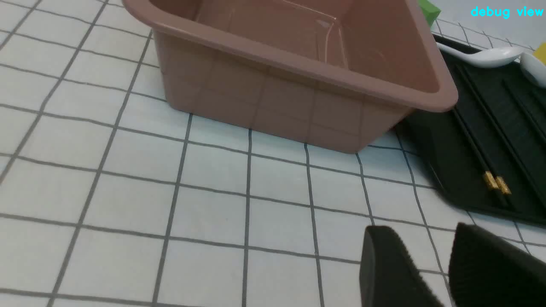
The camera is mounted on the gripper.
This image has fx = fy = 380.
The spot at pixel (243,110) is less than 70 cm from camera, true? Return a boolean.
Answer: true
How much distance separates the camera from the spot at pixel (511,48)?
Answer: 54.0 cm
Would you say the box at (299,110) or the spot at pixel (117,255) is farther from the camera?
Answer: the box at (299,110)
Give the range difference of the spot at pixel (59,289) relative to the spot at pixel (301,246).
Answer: -5.9 cm
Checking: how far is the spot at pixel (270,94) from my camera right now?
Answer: 26.7 cm
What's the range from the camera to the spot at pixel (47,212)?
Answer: 21.5 cm
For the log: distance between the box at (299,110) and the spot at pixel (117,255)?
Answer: 15.2 cm
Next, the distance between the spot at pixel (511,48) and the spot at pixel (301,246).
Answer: 47.6 cm
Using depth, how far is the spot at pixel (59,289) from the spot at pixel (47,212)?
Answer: 4.6 cm
